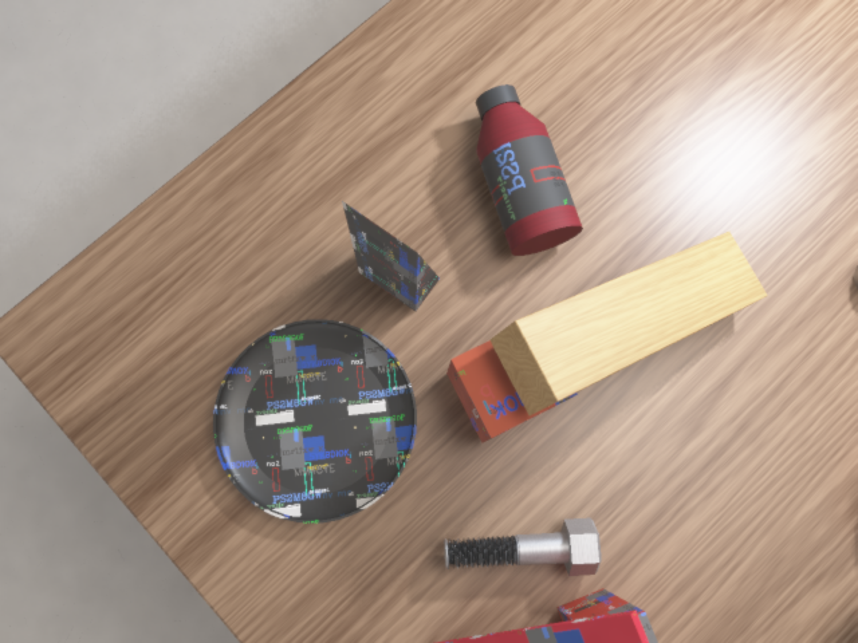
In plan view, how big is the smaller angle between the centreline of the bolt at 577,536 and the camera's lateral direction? Around 3°.
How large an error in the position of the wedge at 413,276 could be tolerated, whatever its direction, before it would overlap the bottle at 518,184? Around 5cm.
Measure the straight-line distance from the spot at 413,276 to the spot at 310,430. Around 14cm.
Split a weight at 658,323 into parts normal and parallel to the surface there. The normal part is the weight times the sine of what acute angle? Around 66°.
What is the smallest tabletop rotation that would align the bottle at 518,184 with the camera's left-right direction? Around 72°.
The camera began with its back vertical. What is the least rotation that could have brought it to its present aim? Around 79°.
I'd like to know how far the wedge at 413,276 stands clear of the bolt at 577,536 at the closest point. Around 16cm.
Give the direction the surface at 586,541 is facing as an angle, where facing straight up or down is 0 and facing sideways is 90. Around 1°.
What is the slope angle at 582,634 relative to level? Around 49°.
